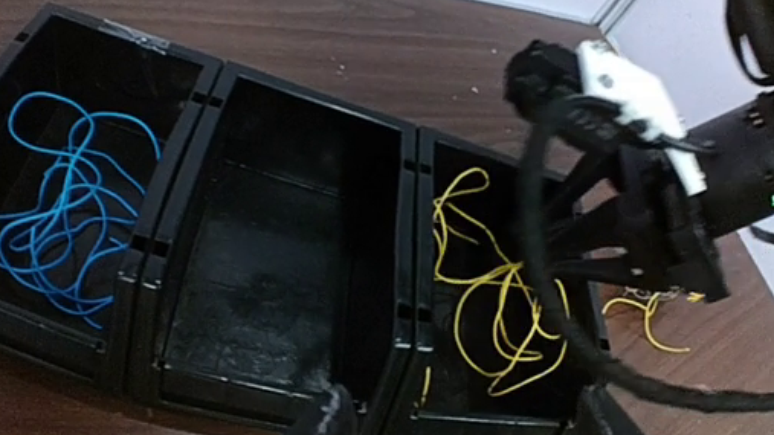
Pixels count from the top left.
[request] Is a rightward sweep from the image centre the one that risks meeting the black plastic divided bin at pixel (92, 61)?
[reply] no
[request] Is it true that the part of the black three-part bin at pixel (269, 280) is anywhere but the left half of the image?
[reply] no
